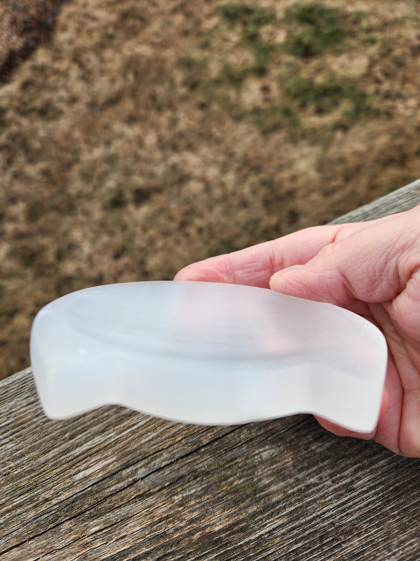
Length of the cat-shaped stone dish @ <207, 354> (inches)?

4.9 inches

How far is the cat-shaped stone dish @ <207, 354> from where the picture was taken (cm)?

21.9 centimetres

